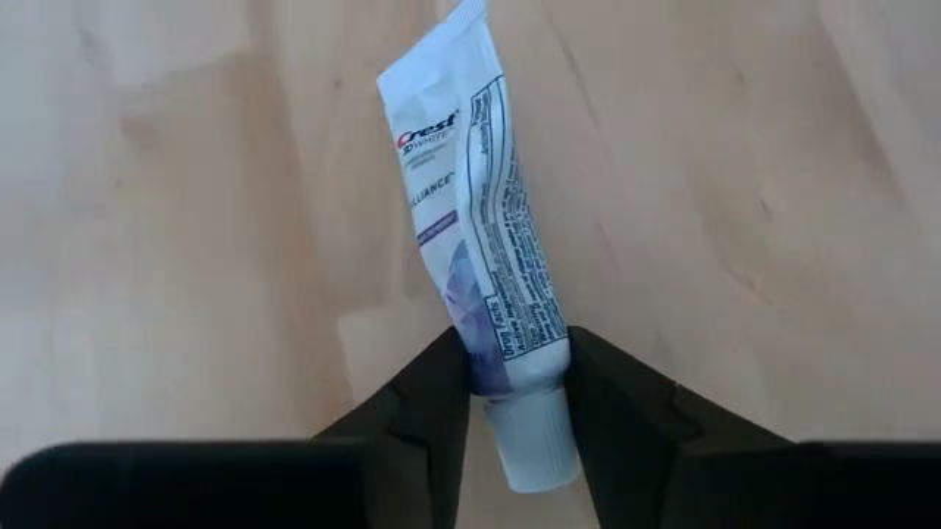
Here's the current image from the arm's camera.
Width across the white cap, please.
0.014 meters
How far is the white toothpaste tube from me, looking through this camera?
0.090 meters
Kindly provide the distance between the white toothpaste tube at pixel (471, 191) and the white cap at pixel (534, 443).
0.048 meters
